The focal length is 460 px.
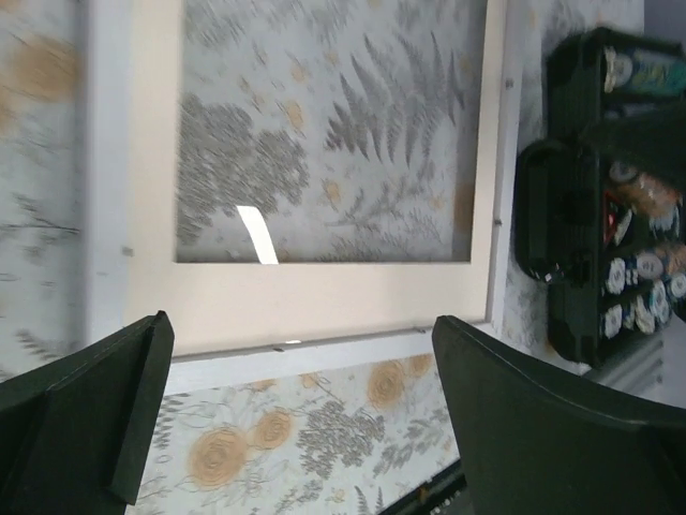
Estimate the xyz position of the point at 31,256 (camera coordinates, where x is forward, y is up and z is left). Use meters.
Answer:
(0.214, 0.000, 0.153)

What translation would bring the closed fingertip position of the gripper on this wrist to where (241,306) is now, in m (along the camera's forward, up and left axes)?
(0.120, -0.008, 0.047)

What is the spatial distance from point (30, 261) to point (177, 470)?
14.9 centimetres

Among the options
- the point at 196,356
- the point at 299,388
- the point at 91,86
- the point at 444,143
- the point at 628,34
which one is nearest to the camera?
the point at 91,86

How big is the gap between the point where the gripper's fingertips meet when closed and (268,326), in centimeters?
13.8

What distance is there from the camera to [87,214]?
21.2 cm

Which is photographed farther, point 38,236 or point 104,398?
point 38,236

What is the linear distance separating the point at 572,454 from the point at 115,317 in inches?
8.08

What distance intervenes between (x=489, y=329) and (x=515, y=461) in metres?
0.334

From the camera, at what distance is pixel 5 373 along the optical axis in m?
0.211

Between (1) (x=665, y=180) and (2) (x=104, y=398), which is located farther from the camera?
(1) (x=665, y=180)

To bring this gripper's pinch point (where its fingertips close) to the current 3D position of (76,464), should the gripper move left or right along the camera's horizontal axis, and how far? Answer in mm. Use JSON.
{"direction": "left", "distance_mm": 38}

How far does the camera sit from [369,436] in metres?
0.368

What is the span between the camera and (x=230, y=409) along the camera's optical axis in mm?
289

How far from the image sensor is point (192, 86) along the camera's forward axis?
25.7 centimetres

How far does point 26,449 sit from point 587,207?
492mm

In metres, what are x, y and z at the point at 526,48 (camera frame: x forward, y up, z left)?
(0.457, 0.201, -0.176)

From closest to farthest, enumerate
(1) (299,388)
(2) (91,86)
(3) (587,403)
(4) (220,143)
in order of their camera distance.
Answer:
(3) (587,403)
(2) (91,86)
(4) (220,143)
(1) (299,388)

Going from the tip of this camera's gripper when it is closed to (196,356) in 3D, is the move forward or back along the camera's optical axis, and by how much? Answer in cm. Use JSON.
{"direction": "forward", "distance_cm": 10.0}

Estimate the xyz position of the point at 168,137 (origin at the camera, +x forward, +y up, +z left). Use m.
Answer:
(0.234, 0.062, 0.091)

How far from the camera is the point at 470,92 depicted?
410 millimetres

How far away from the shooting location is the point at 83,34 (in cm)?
22.1

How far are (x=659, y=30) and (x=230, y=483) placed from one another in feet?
2.439

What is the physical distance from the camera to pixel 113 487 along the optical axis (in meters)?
0.100

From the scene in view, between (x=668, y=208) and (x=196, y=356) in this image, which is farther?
(x=668, y=208)

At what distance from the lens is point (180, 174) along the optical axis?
0.257 metres

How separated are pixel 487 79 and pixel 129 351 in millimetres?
387
